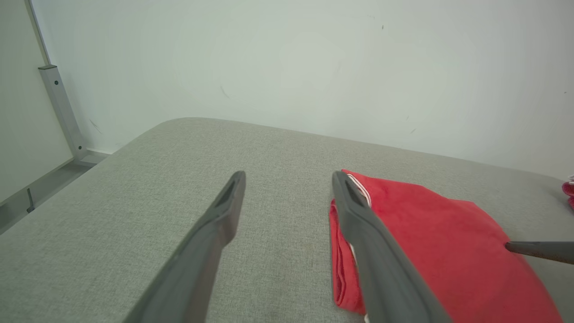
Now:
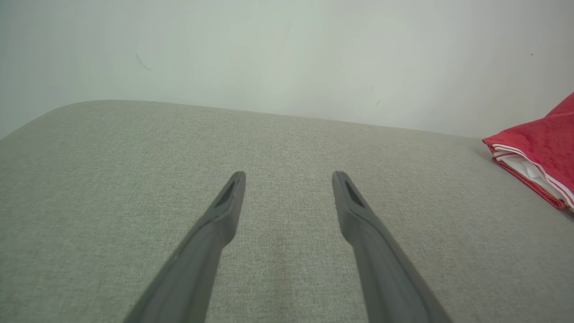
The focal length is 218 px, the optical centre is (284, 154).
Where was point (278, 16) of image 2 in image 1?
[330, 59]
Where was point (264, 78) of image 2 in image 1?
[314, 106]
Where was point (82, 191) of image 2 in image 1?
[205, 172]
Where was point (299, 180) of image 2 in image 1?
hidden
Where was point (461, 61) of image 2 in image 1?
[494, 97]
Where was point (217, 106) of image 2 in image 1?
[274, 126]
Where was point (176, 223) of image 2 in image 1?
[265, 196]
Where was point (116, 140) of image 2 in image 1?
[218, 144]
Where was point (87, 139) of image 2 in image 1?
[199, 142]
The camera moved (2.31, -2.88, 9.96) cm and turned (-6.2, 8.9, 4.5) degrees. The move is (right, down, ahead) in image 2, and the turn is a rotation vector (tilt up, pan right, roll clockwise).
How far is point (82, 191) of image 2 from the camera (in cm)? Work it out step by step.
In image 1: (205, 172)
Lens distortion: too large to triangulate
Estimated depth ~ 18.5 cm
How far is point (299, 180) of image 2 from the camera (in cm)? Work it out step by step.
In image 1: hidden, so can't triangulate
Estimated depth ~ 23.0 cm
